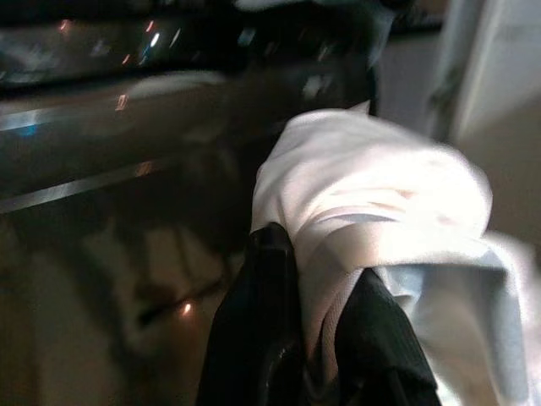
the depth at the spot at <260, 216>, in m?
about 0.105 metres
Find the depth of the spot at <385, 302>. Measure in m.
about 0.063 metres
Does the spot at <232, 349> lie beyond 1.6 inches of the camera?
yes
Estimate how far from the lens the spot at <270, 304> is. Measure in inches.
about 2.5 inches
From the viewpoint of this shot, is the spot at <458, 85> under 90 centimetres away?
yes
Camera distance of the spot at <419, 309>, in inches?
about 3.5 inches
